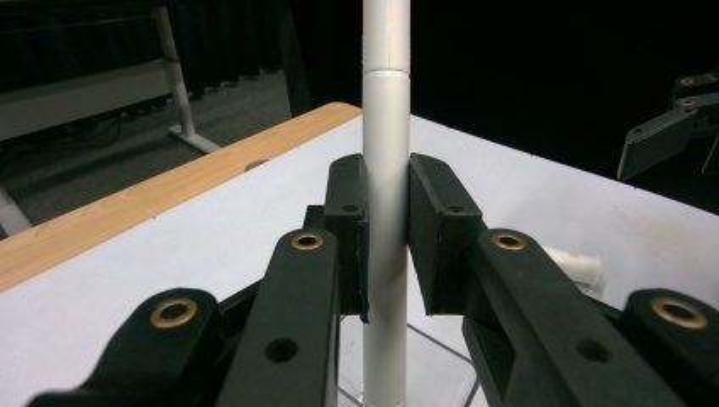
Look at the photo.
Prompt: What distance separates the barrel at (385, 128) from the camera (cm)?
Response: 8.8cm

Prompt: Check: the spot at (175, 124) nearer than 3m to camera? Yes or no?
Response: yes

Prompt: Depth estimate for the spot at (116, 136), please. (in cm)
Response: 179.6cm

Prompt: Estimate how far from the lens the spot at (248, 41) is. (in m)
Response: 2.330m

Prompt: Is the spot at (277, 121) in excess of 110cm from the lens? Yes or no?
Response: yes

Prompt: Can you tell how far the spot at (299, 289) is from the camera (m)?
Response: 0.061m

